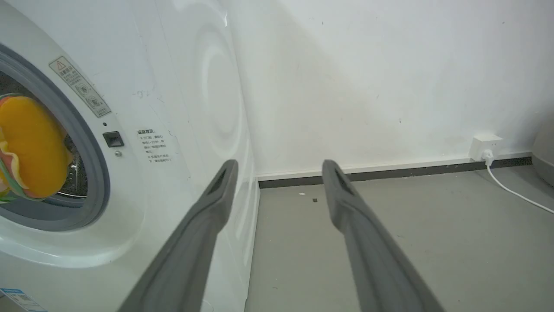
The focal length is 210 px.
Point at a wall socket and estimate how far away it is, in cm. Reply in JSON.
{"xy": [485, 141], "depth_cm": 76.2}
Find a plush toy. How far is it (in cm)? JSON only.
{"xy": [35, 155], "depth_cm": 28.1}
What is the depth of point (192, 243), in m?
0.07
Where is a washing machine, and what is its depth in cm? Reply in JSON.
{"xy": [122, 63], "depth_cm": 22.5}
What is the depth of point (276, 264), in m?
0.62
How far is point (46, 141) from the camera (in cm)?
28.7
